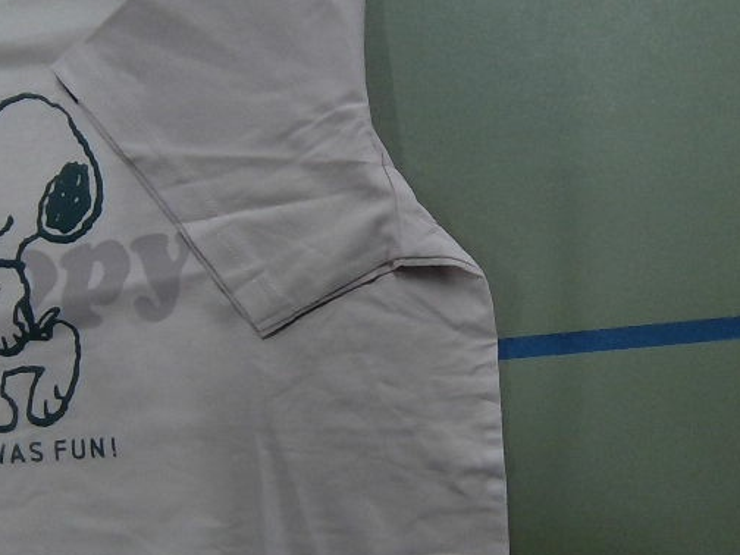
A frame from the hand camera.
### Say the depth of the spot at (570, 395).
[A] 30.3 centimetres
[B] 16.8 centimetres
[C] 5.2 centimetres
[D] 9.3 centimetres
[A]

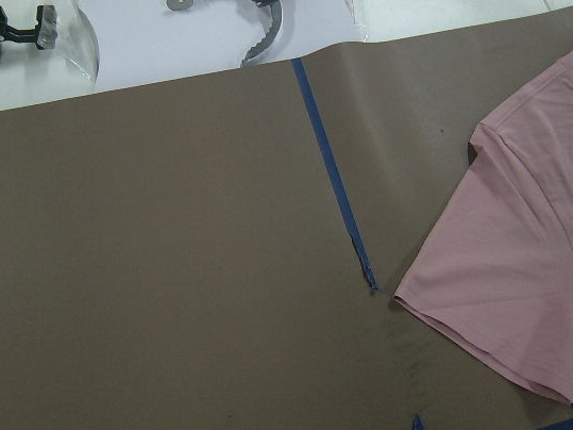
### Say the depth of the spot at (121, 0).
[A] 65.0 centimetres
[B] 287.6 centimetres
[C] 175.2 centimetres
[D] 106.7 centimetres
[A]

